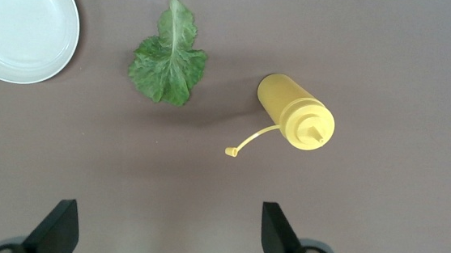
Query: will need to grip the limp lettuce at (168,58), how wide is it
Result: In reality, the limp lettuce at (168,58) is 109 millimeters wide.
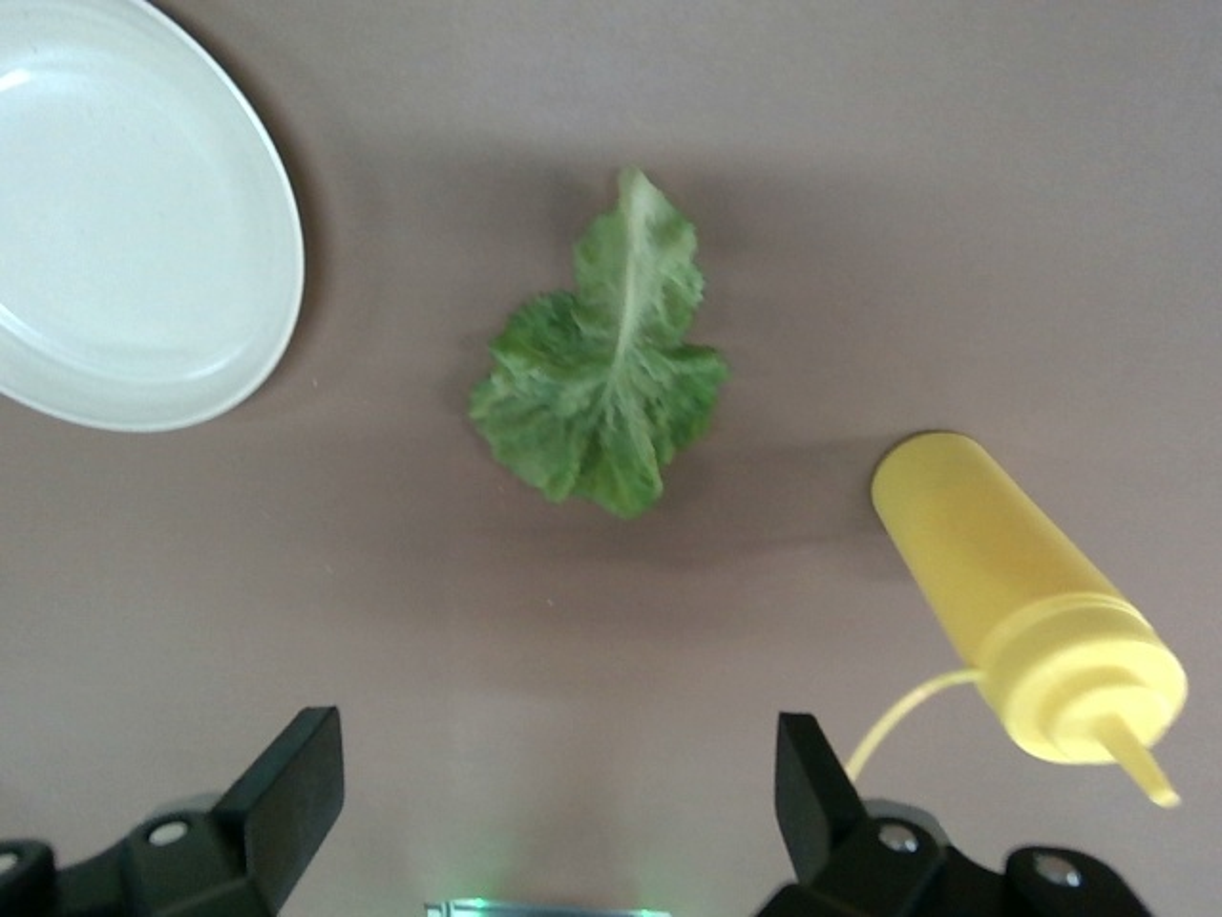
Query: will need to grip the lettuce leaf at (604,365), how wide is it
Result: In reality, the lettuce leaf at (604,365) is 107 millimeters wide.
